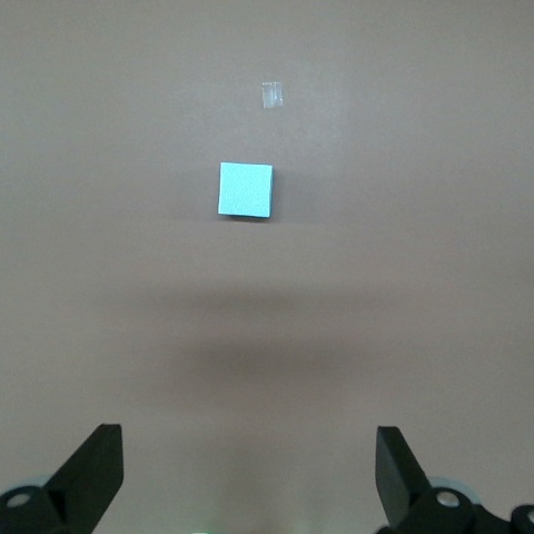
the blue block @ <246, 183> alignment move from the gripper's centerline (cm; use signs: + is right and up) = (-2.8, +13.6)
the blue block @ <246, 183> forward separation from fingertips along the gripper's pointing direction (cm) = 36.0
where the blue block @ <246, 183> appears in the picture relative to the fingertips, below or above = above
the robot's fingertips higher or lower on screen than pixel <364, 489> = higher
